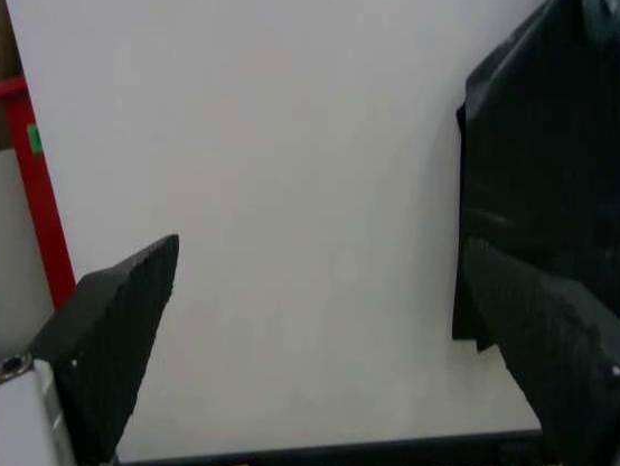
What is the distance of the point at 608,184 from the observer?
1.646ft

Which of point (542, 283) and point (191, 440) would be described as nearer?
point (542, 283)

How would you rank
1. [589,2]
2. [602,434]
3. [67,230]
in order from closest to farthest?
[602,434] → [589,2] → [67,230]

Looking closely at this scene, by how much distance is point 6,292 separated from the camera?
776mm

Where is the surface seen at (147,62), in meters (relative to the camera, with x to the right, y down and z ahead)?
(-0.232, -0.182, 0.511)

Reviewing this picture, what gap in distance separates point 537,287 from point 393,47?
0.46 meters

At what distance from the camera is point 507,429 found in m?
0.64

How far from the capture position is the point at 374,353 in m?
0.61

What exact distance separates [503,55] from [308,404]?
489 millimetres

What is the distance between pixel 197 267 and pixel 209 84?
0.697 ft

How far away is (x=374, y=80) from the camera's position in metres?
0.52

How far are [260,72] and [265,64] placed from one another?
11 mm

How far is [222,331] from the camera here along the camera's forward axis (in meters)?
0.60

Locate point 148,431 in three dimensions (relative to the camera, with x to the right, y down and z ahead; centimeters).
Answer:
(-29.9, 27.6, 64.4)

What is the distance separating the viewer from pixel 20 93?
0.64 meters

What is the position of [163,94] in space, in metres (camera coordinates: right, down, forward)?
(-0.212, -0.150, 0.520)

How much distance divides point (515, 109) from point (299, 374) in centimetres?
43.3

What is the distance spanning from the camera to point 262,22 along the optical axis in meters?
0.50

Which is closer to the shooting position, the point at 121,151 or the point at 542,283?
the point at 542,283

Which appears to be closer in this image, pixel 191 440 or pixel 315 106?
pixel 315 106

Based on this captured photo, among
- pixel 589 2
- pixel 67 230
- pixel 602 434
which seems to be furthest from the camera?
pixel 67 230

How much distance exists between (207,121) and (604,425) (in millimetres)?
520

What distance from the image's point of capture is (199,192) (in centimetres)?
55.0
